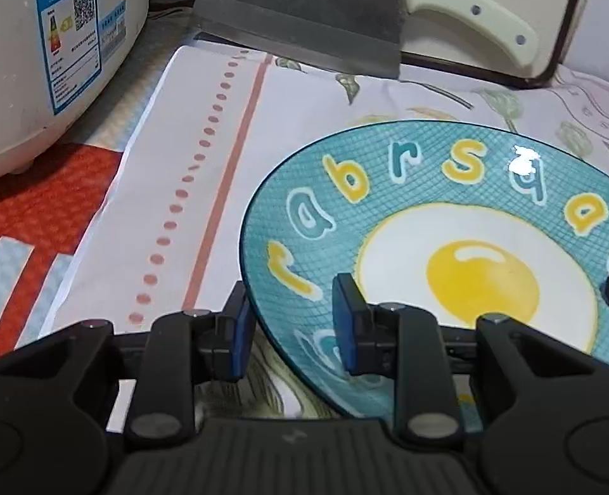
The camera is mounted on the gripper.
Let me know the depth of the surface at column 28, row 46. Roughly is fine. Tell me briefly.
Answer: The surface at column 28, row 46 lies at roughly 0.16 m from the camera.
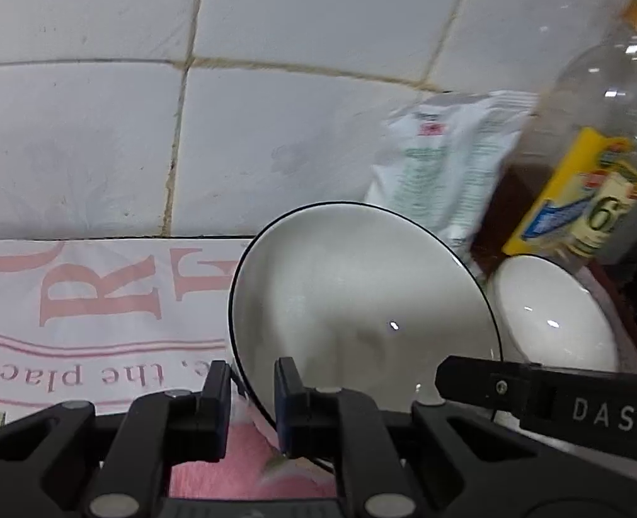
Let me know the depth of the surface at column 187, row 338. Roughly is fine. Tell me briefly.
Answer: The surface at column 187, row 338 lies at roughly 0.26 m from the camera.
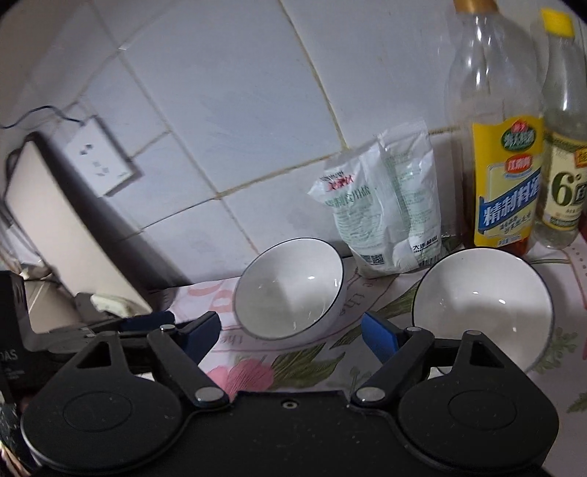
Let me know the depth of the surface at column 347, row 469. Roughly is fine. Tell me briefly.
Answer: The surface at column 347, row 469 lies at roughly 0.04 m from the camera.
